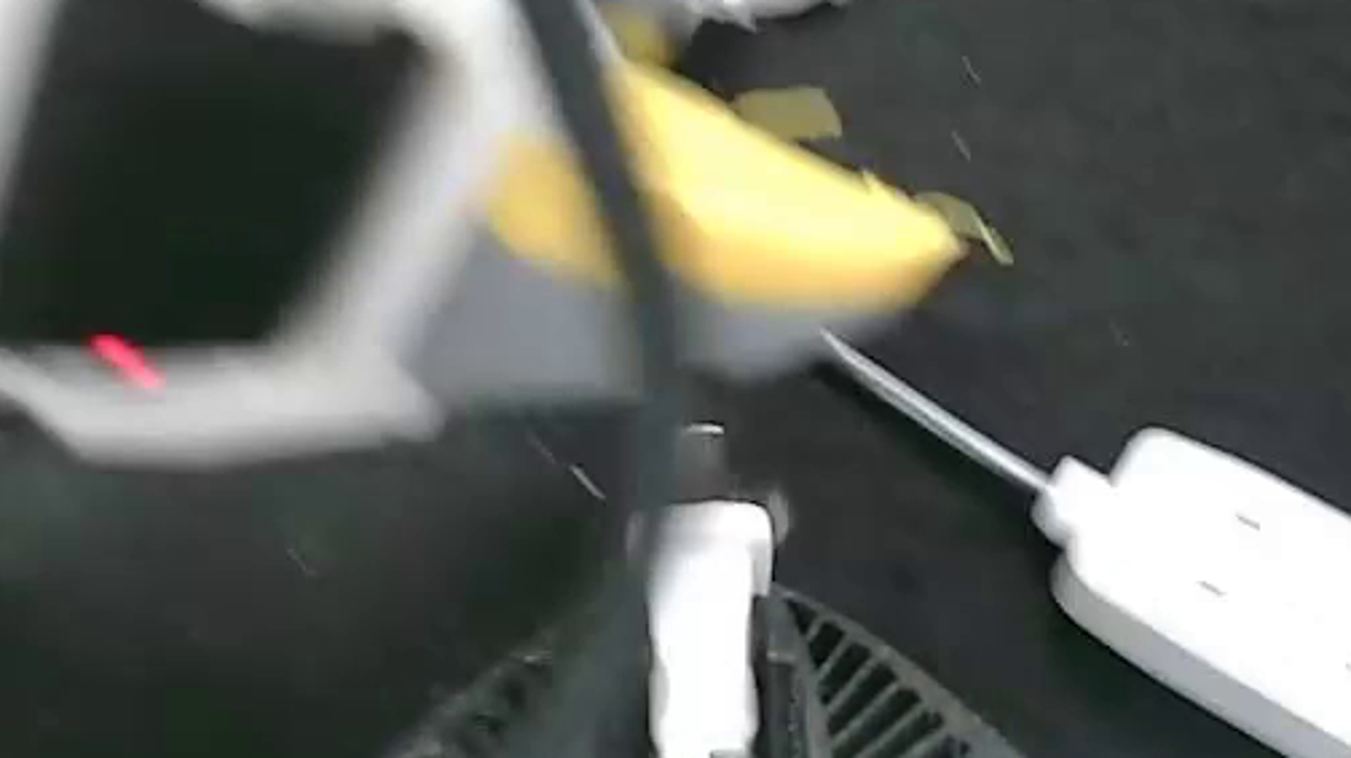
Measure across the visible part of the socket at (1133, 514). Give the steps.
True span ≈ 3.1 cm
Endpoints: (1078, 621), (1176, 434)
Apparent span = √((1176 - 1078)² + (621 - 434)²) = 211 px
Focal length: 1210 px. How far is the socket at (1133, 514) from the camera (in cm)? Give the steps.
Depth = focal length · true span / apparent span = 1210 · 3.1 / 211 = 17.8 cm
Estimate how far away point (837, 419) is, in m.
0.198
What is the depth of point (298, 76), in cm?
8.6
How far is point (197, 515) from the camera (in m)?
0.190
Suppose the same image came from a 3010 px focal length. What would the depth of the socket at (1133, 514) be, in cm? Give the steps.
Depth = focal length · true span / apparent span = 3010 · 3.1 / 211 = 44.2 cm
